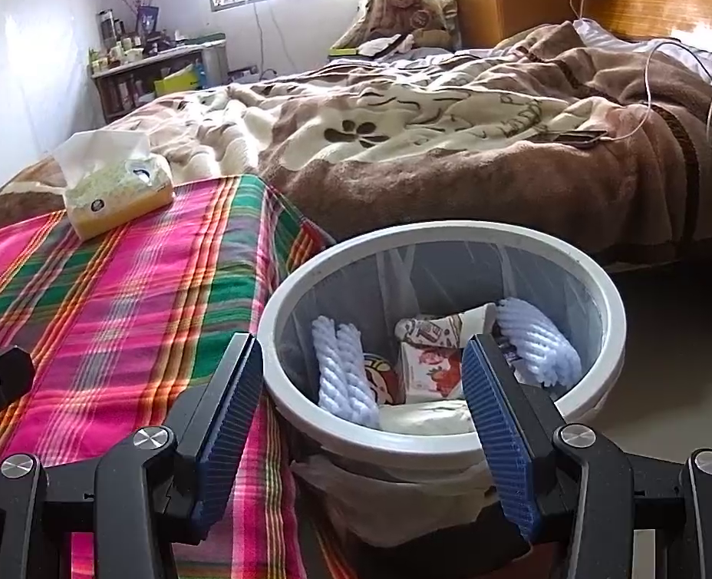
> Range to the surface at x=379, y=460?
Approximately 21.5 cm.
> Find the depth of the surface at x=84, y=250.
Approximately 47.0 cm.
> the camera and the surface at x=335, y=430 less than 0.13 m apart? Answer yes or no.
No.
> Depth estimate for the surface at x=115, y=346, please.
Approximately 31.3 cm.
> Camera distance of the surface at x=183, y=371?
Approximately 28.7 cm.
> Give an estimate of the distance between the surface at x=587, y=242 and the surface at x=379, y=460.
Approximately 60.3 cm.
